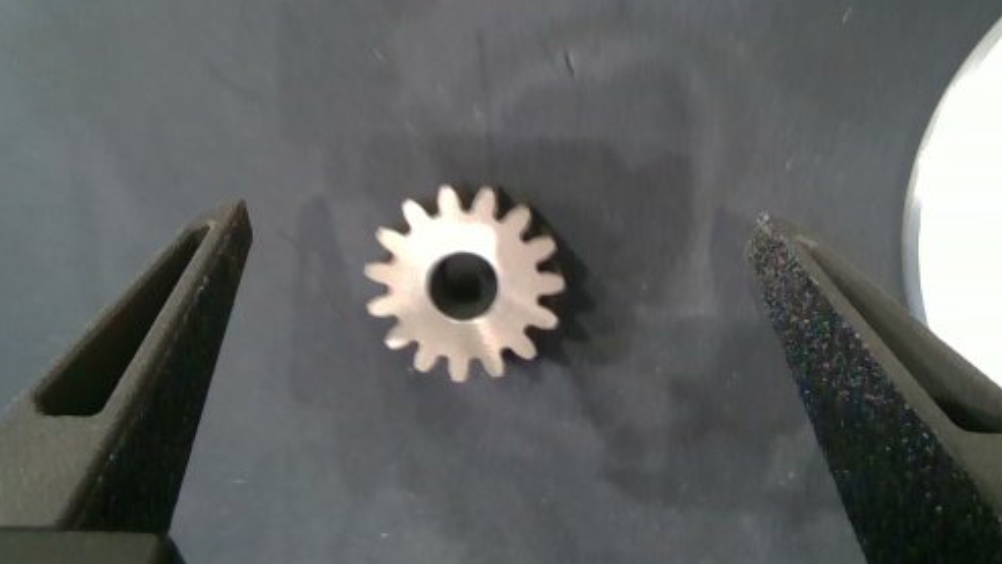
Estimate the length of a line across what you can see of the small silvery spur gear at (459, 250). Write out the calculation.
True size: about 3.7 cm
Opposite edges: (449, 187), (476, 358)
Size in the image = sqrt((476 - 449)^2 + (358 - 187)^2) = 173 px
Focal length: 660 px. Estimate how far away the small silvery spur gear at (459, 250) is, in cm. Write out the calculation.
Distance = focal length * true size / size in the image = 660 * 3.7 / 173 = 14.1 cm
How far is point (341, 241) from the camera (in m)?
0.167
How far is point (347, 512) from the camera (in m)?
0.179
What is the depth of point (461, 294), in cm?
15.0
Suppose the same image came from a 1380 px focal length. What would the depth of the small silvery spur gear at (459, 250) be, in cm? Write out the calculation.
Distance = focal length * true size / size in the image = 1380 * 3.7 / 173 = 29.5 cm
